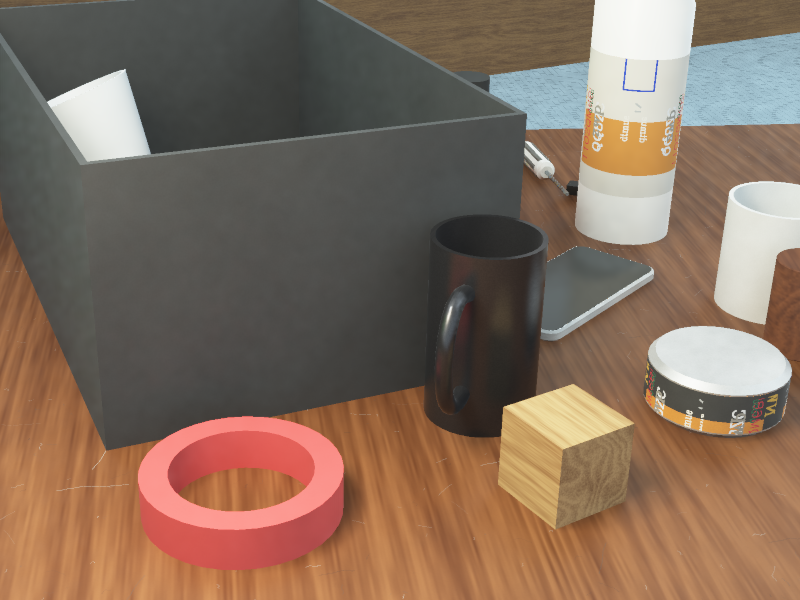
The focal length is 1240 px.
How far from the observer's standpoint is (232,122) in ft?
3.464

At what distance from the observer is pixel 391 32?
14.097 feet

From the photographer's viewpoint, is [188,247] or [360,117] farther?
[360,117]

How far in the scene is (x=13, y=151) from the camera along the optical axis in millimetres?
876

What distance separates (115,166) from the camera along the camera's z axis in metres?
0.635

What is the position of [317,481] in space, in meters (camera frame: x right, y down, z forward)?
(-0.042, 0.093, 0.635)

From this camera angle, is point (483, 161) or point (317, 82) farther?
point (317, 82)

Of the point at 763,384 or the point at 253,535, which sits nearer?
the point at 253,535

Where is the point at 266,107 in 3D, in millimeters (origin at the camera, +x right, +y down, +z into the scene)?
(-115, -165, 1063)

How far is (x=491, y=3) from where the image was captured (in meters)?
4.464

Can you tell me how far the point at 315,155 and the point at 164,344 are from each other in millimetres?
134

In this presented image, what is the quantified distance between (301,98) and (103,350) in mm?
448

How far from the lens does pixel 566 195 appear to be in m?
1.067

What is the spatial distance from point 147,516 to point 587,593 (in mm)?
221

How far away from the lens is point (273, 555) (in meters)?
0.607

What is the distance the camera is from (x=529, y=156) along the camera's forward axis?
44.89 inches

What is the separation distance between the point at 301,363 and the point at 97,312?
5.03 inches
